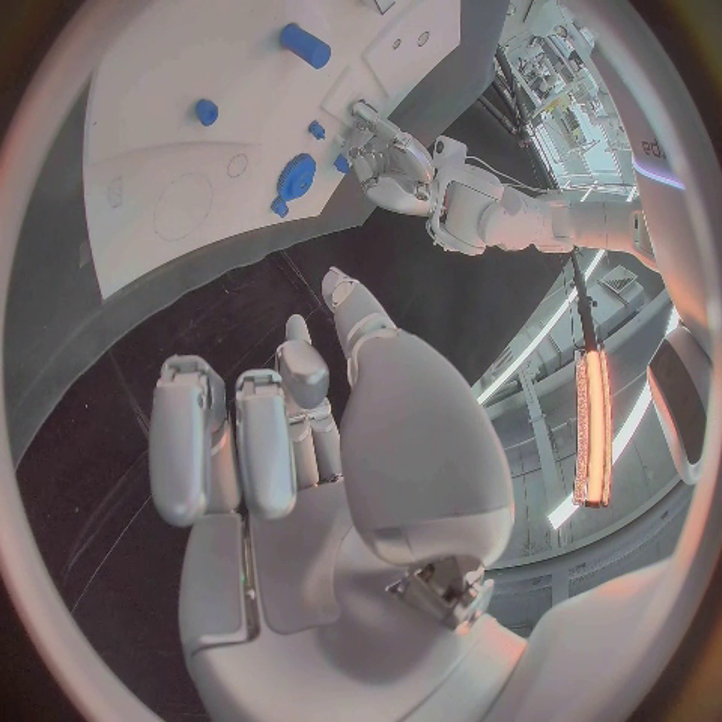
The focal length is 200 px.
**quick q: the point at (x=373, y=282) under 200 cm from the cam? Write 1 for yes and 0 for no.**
1

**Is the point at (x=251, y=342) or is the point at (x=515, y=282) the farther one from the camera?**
The point at (x=515, y=282).

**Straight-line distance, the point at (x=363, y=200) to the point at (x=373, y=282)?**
45.2 cm.

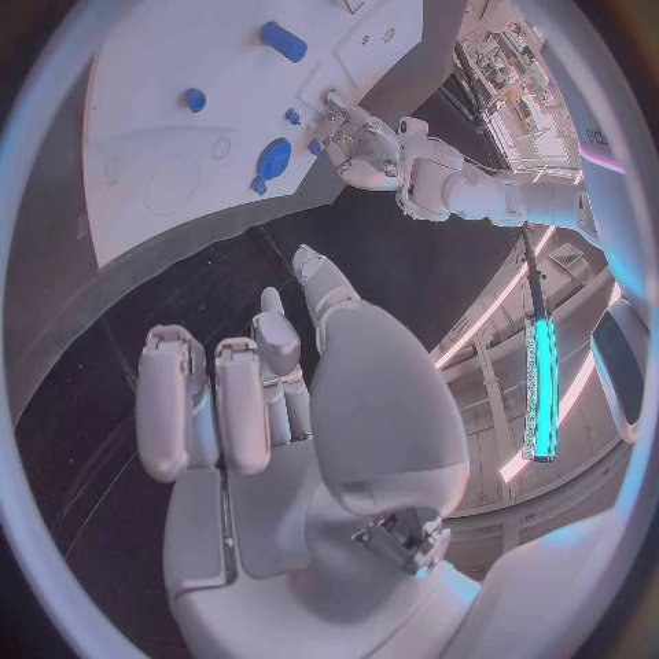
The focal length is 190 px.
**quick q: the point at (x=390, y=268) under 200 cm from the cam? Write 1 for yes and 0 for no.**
1

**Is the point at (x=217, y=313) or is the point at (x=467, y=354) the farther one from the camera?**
The point at (x=467, y=354).

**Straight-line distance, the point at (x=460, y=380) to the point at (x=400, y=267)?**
210.1 cm.

